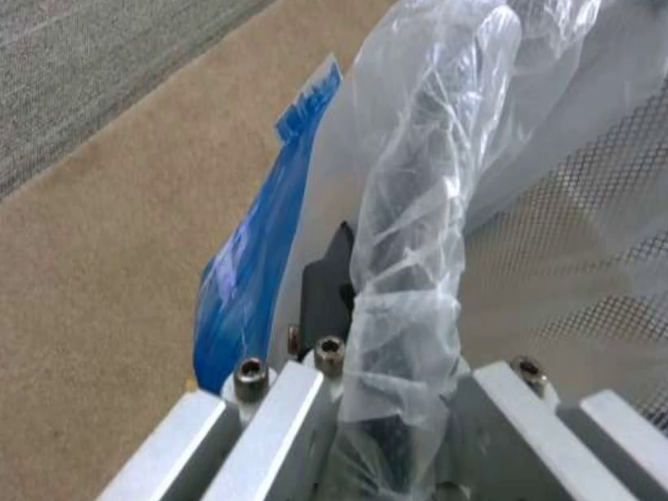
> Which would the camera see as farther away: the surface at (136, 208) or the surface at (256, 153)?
The surface at (256, 153).
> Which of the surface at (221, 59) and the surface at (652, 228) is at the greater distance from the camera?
The surface at (221, 59).
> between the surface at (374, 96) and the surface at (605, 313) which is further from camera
The surface at (605, 313).
